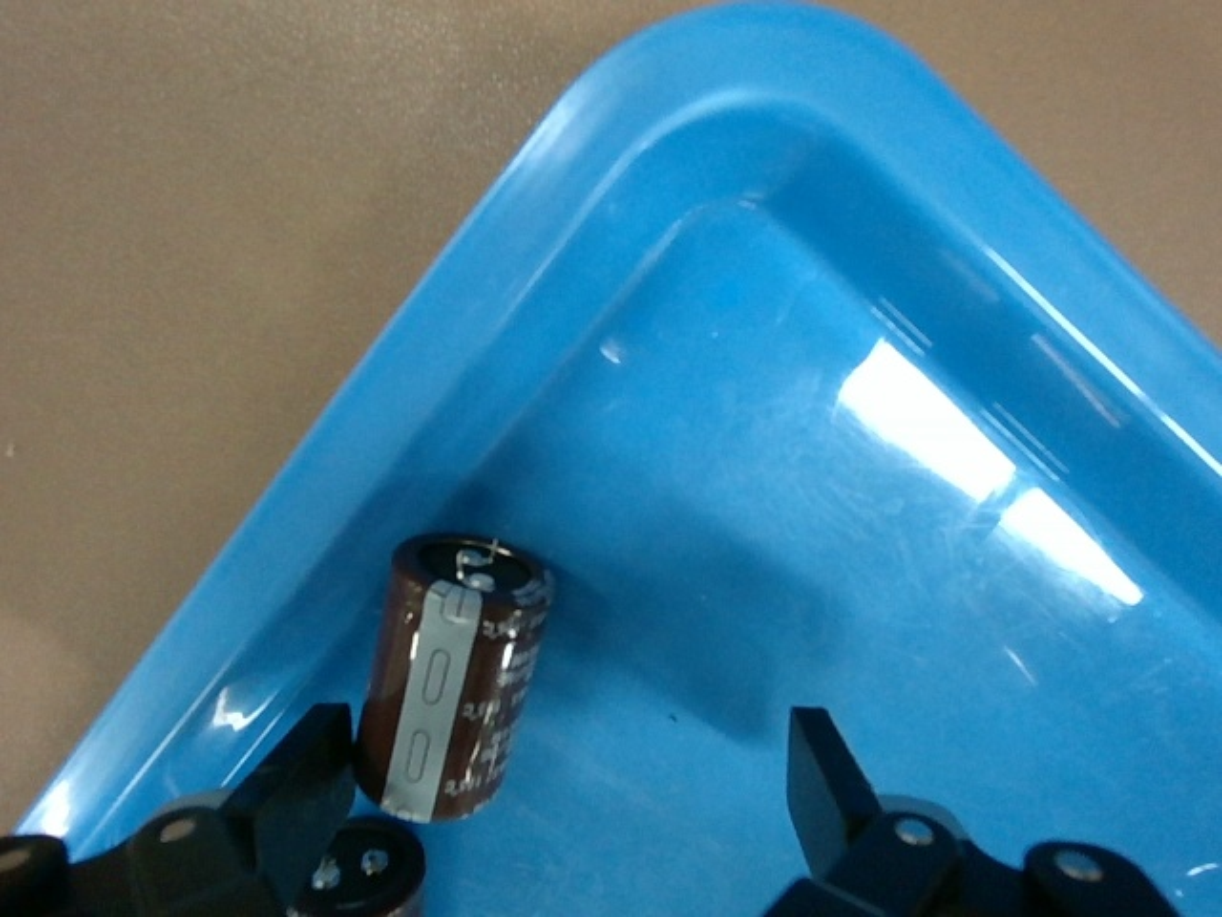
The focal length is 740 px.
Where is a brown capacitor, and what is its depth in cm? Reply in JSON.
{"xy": [468, 600], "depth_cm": 12.3}
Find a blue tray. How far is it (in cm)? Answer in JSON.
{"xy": [850, 438], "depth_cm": 14.1}
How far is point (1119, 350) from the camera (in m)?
0.107
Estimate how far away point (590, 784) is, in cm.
16.3
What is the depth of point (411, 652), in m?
0.124
